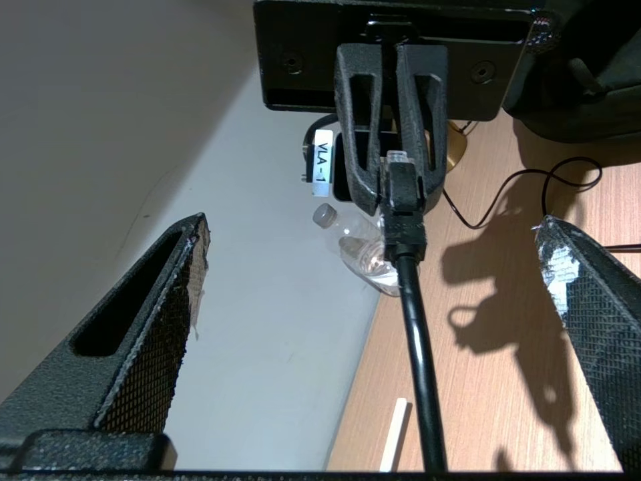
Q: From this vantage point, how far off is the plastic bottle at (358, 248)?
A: 0.624 m
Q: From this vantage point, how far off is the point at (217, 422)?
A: 0.514 m
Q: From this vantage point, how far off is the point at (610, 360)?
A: 0.083 m
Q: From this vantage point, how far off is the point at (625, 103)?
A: 0.411 m
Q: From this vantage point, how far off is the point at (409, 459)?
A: 0.491 m
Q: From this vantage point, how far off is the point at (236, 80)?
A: 0.634 m
